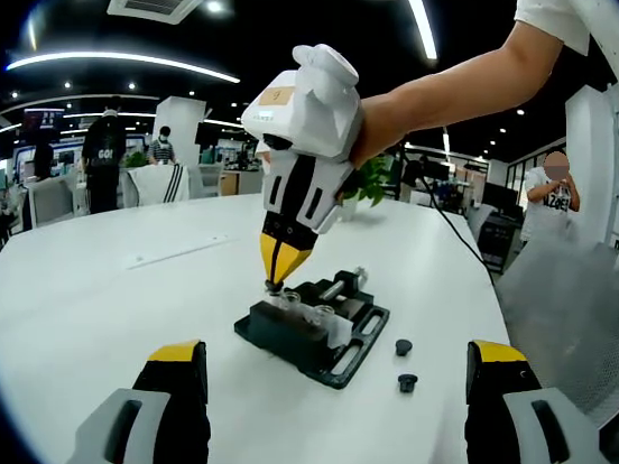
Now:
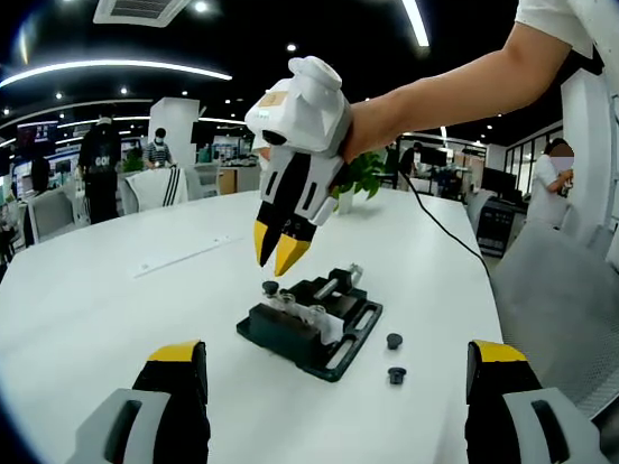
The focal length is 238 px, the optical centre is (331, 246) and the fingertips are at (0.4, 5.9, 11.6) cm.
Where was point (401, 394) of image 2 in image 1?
[411, 402]
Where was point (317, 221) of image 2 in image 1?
[321, 230]
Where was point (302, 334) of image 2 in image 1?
[307, 335]
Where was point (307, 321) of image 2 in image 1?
[313, 321]
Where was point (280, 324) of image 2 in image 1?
[283, 324]
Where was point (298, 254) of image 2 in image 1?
[299, 262]
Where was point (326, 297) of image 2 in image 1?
[332, 300]
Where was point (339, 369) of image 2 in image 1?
[345, 375]
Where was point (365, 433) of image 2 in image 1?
[372, 443]
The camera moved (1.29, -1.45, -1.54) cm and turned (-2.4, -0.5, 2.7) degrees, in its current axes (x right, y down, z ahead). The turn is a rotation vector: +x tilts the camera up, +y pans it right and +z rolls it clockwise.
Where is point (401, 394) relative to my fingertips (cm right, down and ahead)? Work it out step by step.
Same point in image 1: (411, 402)
Lens distortion: too large to triangulate
Depth by eye ≈ 20.3 cm
Right of the camera ≈ 7.3 cm
Down from the camera ≈ 15.4 cm
Offset = (right, down, depth) - fingertips = (7.3, 15.4, 20.3) - (0.4, 5.9, 11.6) = (6.9, 9.5, 8.7) cm
Between the fingers? no
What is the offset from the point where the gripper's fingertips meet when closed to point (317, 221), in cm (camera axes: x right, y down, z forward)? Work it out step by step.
Same point in image 1: (321, 230)
Lens distortion: small
Without the rotation = (321, 230) rotated by (2.4, 0.5, -2.7) degrees = (322, 220)
Disparity in x = 322 - 317 = 5 px, too small to triangulate
Depth by eye ≈ 22.1 cm
Right of the camera = (x - centre x) × depth / focal length = (317 - 331) × 22.1 / 238 = -1.3 cm
Down from the camera = (y - centre y) × depth / focal length = (221 - 246) × 22.1 / 238 = -2.3 cm
Offset = (right, down, depth) - fingertips = (-1.3, -2.3, 22.1) - (0.4, 5.9, 11.6) = (-1.7, -8.2, 10.5) cm
Between the fingers? no
